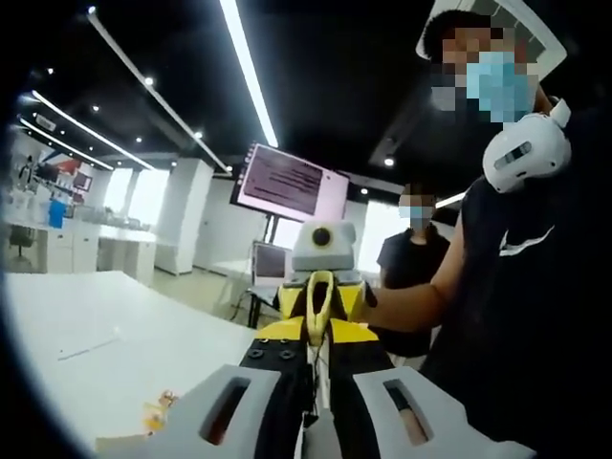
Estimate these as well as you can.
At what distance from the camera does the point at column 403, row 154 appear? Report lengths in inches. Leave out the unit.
116.9
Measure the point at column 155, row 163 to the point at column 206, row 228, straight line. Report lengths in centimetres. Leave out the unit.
249.6
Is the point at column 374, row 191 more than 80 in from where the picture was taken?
Yes
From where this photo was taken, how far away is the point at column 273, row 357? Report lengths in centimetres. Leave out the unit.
7.0
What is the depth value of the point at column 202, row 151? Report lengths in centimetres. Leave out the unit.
369.9
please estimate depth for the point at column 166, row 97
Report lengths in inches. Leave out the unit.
76.9
